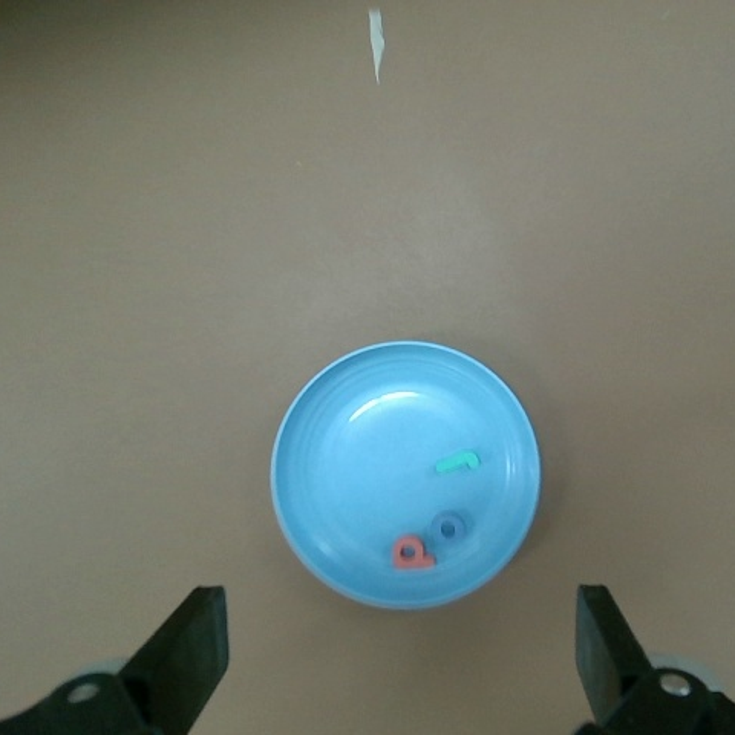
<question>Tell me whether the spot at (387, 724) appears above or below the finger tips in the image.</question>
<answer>The spot at (387, 724) appears below the finger tips in the image.</answer>
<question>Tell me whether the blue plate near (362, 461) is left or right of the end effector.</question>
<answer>Pretty sure it's left.</answer>
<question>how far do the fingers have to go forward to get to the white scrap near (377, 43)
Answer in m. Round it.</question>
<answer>0.32 m from the fingertips.</answer>
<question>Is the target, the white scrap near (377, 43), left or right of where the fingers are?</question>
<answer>left</answer>
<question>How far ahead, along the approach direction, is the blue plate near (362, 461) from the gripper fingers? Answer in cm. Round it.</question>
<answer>29 cm forward.</answer>
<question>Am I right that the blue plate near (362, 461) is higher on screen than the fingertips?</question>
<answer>Yes.</answer>
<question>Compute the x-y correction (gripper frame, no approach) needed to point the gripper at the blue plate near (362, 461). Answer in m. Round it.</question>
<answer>It's 0.05 m left and 0.03 m down.</answer>
